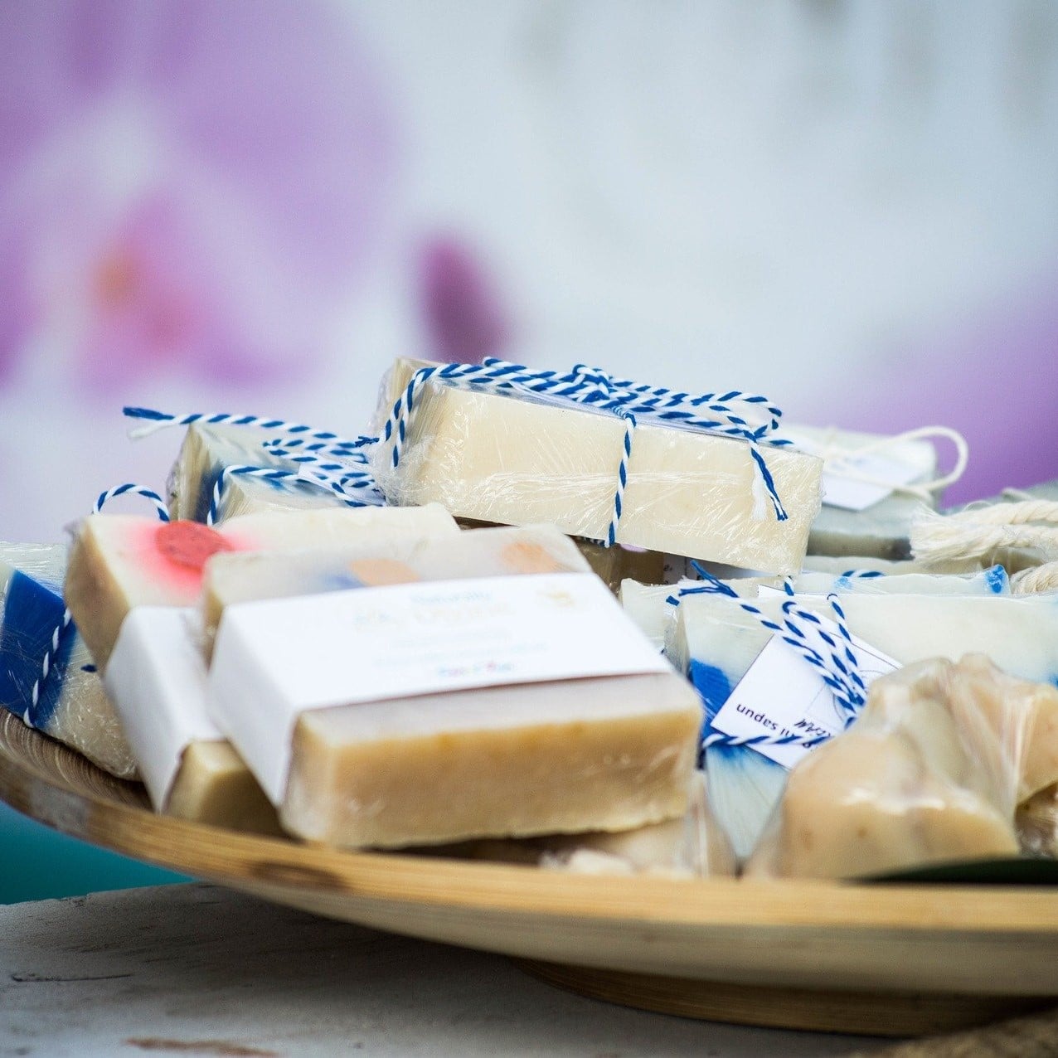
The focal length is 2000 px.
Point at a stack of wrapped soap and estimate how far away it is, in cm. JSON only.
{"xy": [380, 677], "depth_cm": 30.8}
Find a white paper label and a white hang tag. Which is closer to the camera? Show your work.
White paper label: pixel (410, 650), depth: about 31.4 cm
White hang tag: pixel (790, 698), depth: about 37.9 cm
Depths: 31.4 < 37.9
Closer to the camera: white paper label
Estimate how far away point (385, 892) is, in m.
0.29
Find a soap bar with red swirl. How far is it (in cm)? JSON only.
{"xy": [186, 548], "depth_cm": 35.5}
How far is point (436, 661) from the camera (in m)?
0.31
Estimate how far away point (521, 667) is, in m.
0.31
